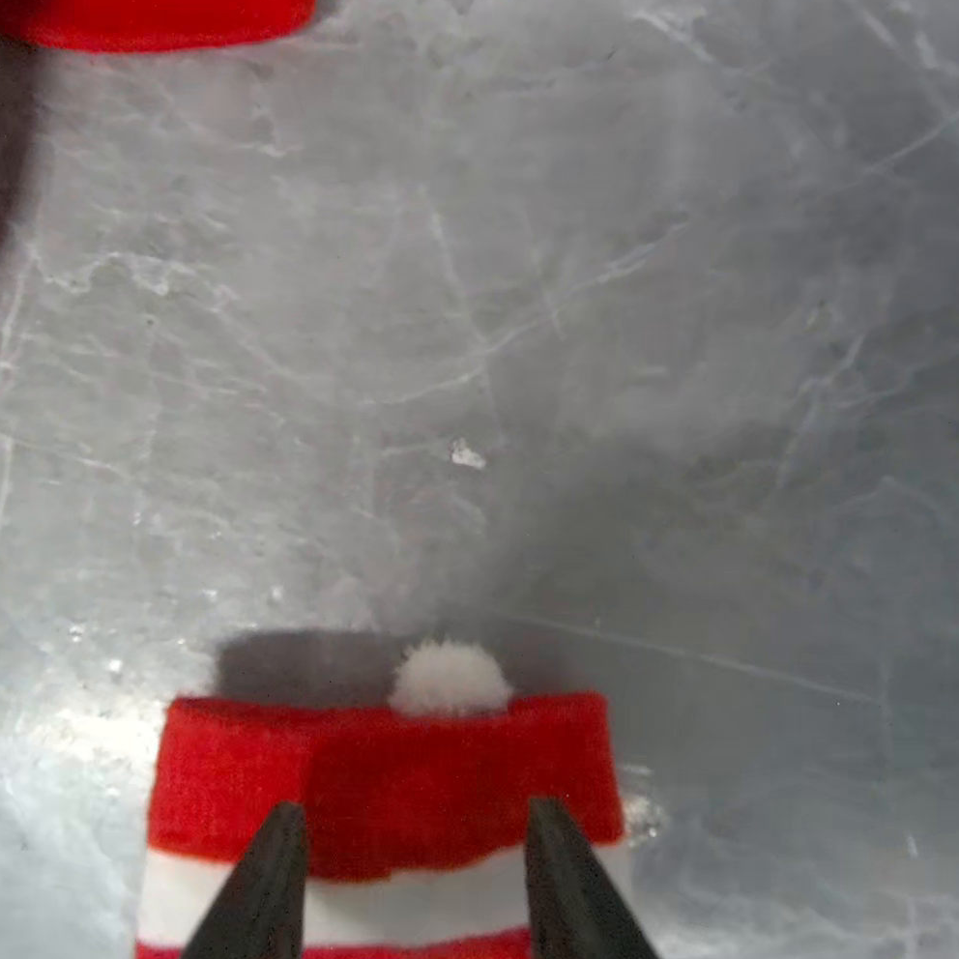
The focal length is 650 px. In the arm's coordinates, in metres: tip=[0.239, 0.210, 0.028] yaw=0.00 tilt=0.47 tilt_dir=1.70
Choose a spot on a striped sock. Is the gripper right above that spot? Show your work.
Striped sock: pixel (385, 754)
Where the gripper would land: (403, 814)
Error right in the picture: about -0.003 m
Error up in the picture: about 0.009 m
Picture right, in the arm's axes = (cos(yaw), sin(yaw)) = (cos(0.00), sin(0.00)) = (1.000, 0.000)
Picture up, in the arm's axes = (-sin(yaw), cos(yaw)) = (0.000, 1.000)
Move = error right * picture right + error up * picture up = -0.003 * (1.000, 0.000) + 0.009 * (0.000, 1.000) = (-0.003, 0.009) m
Target = tip + move = (0.239, 0.210) + (-0.003, 0.009) = (0.236, 0.219) m
Distance to move = sqrt((-0.003)^2 + 0.009^2) = 0.009 m
Lined up (within 0.02 m)? 0.009 < 0.02, so yes
